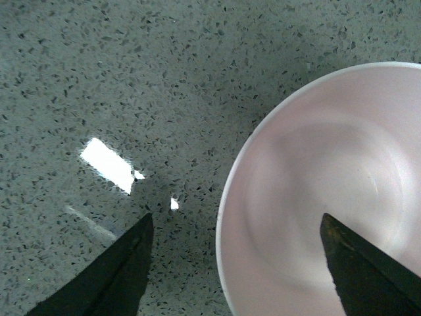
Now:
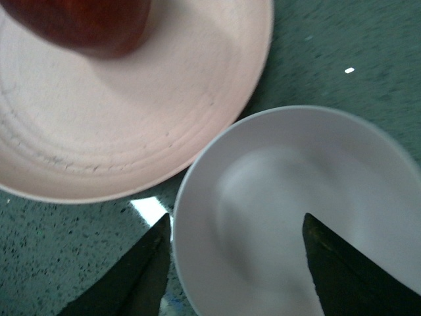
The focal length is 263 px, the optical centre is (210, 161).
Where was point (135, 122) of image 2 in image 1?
out of view
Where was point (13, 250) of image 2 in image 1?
out of view
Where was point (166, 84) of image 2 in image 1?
out of view
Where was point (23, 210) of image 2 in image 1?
out of view
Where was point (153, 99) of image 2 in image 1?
out of view
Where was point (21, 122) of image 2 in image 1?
out of view
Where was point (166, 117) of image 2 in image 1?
out of view
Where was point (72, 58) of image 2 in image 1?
out of view
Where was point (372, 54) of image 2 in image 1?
out of view
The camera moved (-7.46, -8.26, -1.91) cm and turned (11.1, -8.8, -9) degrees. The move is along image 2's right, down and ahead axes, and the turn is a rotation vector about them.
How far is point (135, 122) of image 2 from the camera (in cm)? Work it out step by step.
Same point in image 1: out of view, so can't triangulate
Depth by eye: about 17.7 cm
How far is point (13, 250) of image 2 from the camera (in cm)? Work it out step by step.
Same point in image 1: out of view, so can't triangulate
Depth by eye: about 17.7 cm
